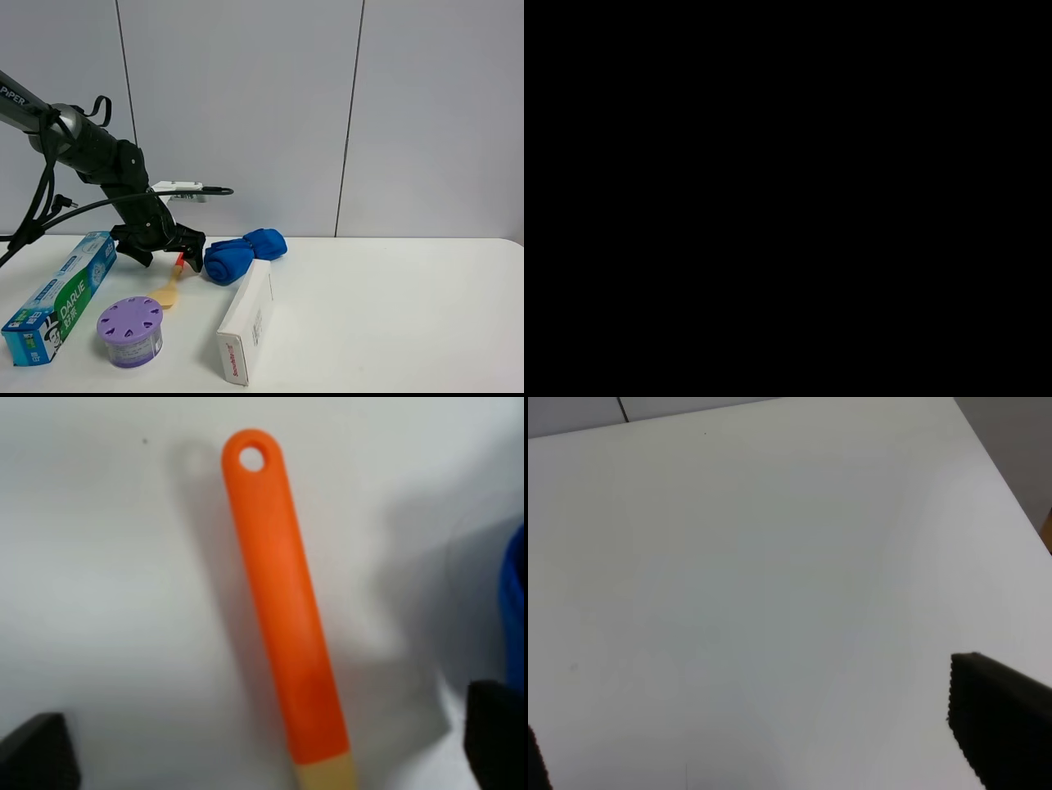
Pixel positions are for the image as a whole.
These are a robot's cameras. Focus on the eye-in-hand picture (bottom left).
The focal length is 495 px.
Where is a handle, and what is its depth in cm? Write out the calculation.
Pixel: (282, 619)
Edge pixels: (258, 619), (316, 606)
Span in pixels = sqrt((316 - 258)**2 + (619 - 606)**2) = 59 px
Actual span ~ 1.4 cm
Distance = focal length * actual span / span in pixels = 495 * 1.4 / 59 = 11.7 cm
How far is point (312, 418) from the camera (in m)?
0.126
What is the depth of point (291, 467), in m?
0.125
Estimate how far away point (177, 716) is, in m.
0.123
